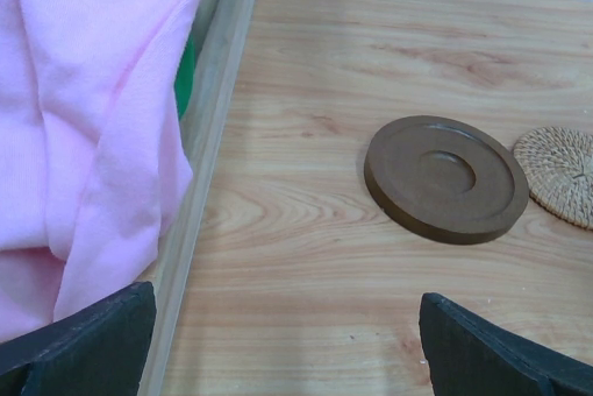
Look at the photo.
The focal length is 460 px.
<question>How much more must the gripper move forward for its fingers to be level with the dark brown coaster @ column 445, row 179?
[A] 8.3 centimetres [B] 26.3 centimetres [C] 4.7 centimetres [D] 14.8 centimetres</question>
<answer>[D]</answer>
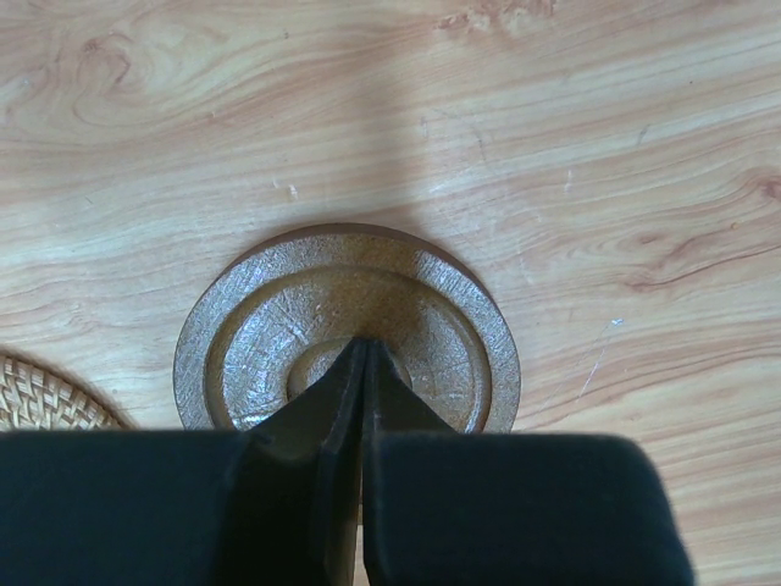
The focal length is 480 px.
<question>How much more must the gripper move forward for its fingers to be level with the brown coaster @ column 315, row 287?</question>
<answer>0.8 centimetres</answer>
